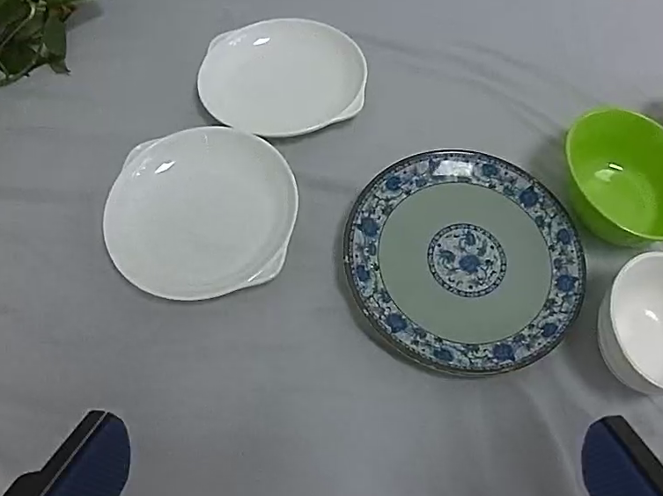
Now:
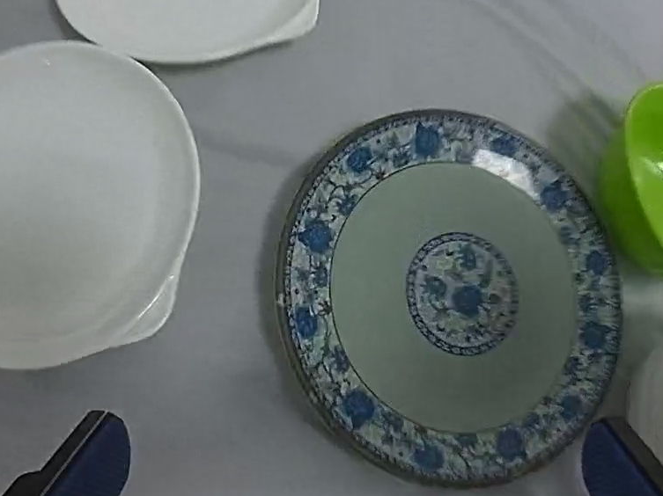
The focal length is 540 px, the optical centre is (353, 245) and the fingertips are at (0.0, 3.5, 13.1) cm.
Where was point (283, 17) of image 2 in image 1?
[343, 104]
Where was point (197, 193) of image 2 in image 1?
[297, 207]
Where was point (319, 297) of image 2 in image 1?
[371, 261]
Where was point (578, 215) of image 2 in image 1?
[547, 206]
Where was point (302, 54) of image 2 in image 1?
[357, 126]
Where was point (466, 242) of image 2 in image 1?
[467, 229]
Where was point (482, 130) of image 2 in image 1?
[474, 160]
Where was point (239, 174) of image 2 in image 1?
[322, 198]
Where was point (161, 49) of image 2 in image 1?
[270, 129]
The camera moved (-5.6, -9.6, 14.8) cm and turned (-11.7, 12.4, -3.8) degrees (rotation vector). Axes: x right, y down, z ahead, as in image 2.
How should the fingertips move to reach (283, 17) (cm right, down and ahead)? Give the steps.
Match in image 1: (343, 104)
Lens distortion: too large to triangulate
Depth by eye: about 27.8 cm
Right of the camera: about -3.9 cm
Down from the camera: about -12.7 cm
From the fingertips = (right, down, depth) - fingertips = (-3.9, -12.7, 27.8) - (0.0, 3.5, 13.1) = (-3.9, -16.2, 14.7) cm
Would the fingertips close on that exact spot? no
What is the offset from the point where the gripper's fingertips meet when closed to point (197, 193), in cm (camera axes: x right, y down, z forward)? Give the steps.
Match in image 1: (297, 207)
Lens distortion: small
Corrected for the turn = (297, 207) rotated by (11.7, -12.4, 3.8) degrees = (176, 80)
Shift in y = 80 - 193 = -113 px
Pixels from centre = 80 - 245 = -165 px
Depth = (focal length * move down - pixels from centre * move ahead) / shift = (540 * (-9.6) - (-165) * 14.8) / (-113) = (-5184 - (-2442)) / (-113) = -2742 / (-113) = 24.3 cm
Right of the camera: about -7.2 cm
Down from the camera: about -2.4 cm
From the fingertips = (right, down, depth) - fingertips = (-7.2, -2.4, 24.3) - (0.0, 3.5, 13.1) = (-7.2, -5.9, 11.2) cm
Would the fingertips close on that exact spot? no
